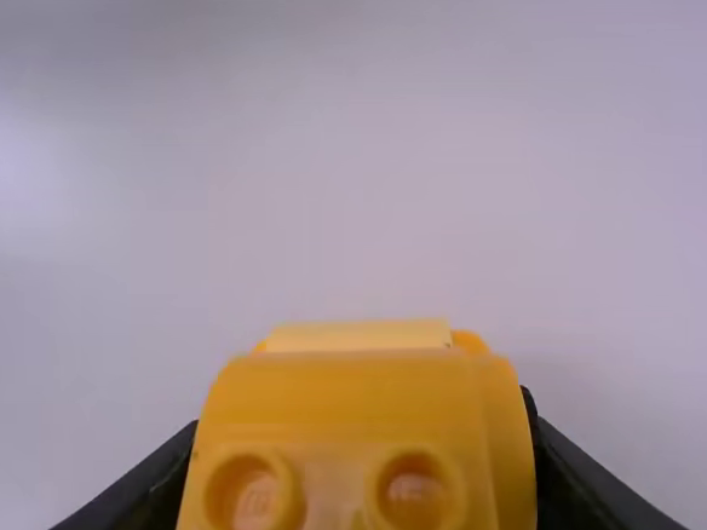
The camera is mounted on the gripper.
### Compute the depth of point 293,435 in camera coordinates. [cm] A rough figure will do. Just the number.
6

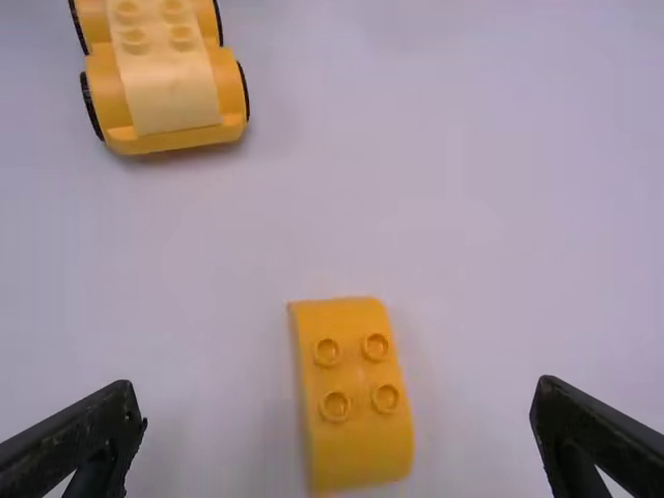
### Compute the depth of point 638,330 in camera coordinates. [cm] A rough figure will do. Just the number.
18

